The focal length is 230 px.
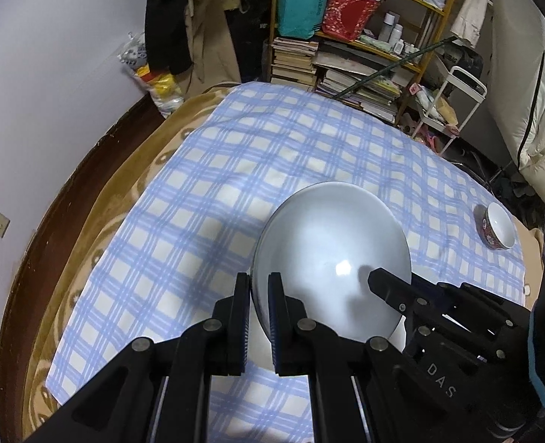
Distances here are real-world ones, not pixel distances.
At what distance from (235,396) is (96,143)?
44.45 inches

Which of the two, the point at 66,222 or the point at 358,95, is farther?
the point at 358,95

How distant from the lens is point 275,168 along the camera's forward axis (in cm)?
35.8

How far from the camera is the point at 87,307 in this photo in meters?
0.243

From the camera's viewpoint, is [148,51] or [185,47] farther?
[185,47]

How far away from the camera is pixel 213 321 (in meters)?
0.079

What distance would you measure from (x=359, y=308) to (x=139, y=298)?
266 millimetres

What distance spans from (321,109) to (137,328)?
20.33 inches

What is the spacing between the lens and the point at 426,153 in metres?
0.438

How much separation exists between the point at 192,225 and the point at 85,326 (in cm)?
23.2

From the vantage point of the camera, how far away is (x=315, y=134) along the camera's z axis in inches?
16.29

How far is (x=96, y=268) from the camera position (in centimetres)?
27.0

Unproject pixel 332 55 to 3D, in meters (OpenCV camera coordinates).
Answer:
(0.290, -0.765, 0.849)

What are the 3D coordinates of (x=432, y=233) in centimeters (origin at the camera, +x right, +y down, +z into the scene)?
(28.5, 2.2, 34.2)

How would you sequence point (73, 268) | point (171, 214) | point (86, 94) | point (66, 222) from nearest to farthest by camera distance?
1. point (171, 214)
2. point (73, 268)
3. point (86, 94)
4. point (66, 222)

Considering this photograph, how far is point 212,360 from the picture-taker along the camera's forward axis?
6.6 centimetres

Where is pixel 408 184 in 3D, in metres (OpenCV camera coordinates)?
(0.253, -0.069, 0.375)

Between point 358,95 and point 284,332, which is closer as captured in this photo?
point 284,332

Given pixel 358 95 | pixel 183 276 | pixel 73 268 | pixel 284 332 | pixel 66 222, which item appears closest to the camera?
pixel 284 332

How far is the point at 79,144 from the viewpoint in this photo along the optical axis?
27.99 inches

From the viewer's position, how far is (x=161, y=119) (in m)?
1.026

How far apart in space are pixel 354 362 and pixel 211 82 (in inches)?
46.57

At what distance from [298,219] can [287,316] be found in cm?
8.1
